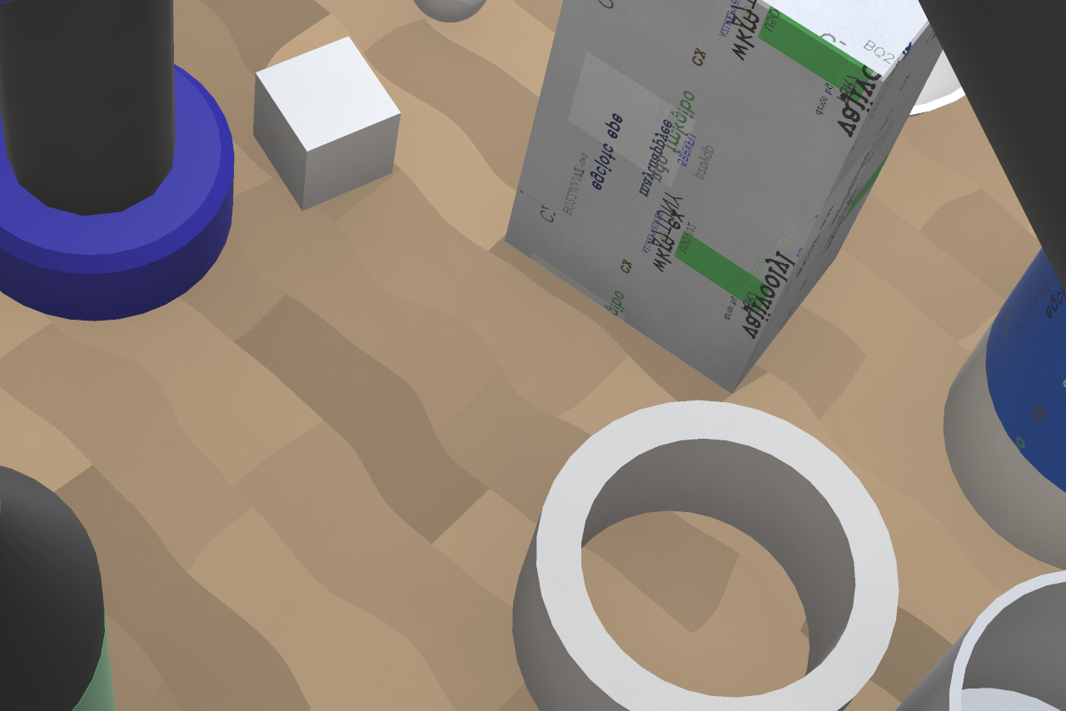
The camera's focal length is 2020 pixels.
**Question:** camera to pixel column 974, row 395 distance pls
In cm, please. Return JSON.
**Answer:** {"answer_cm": 60.8}

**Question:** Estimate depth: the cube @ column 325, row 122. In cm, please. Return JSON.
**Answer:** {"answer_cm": 61.8}

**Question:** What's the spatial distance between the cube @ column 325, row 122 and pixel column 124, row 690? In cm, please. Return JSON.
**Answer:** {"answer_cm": 18.2}

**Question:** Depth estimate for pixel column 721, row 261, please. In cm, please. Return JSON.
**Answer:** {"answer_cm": 58.2}

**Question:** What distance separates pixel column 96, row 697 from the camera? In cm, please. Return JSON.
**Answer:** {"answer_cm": 45.3}

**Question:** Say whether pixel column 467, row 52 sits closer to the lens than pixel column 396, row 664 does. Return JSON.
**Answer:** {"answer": false}

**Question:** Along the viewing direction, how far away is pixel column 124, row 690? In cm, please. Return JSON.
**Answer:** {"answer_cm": 55.5}

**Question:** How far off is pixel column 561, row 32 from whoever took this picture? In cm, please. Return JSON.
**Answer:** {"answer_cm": 55.1}

